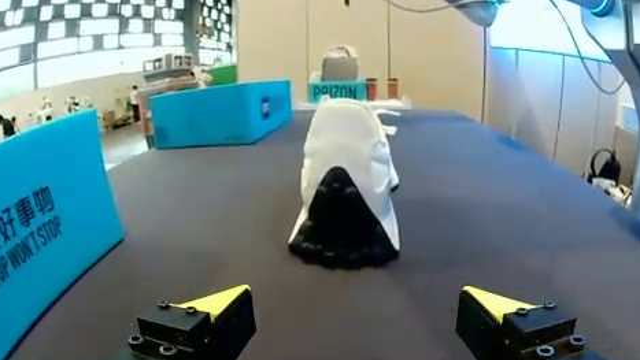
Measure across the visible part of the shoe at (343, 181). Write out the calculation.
True size ≈ 12.5 cm
Edge pixels: (343, 99), (343, 267)
Size in pixels = 267 - 99 = 168 px
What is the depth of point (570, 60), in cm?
189.8
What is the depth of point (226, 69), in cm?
362.6
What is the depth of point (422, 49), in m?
2.17
